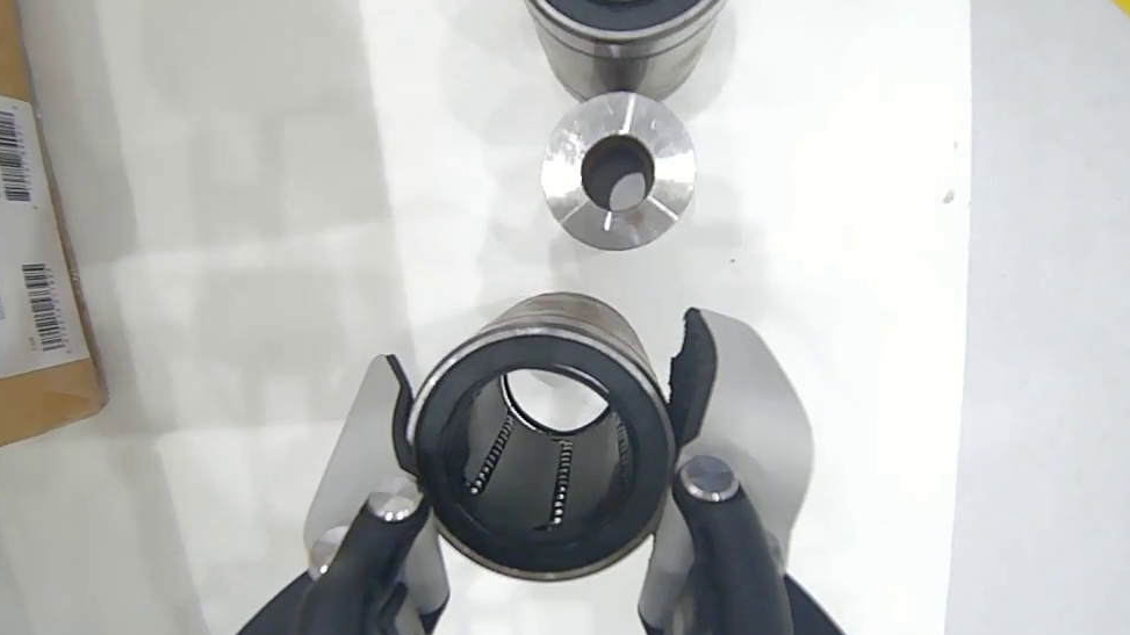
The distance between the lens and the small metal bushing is 5.7 inches.
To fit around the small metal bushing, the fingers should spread 1.5 inches.
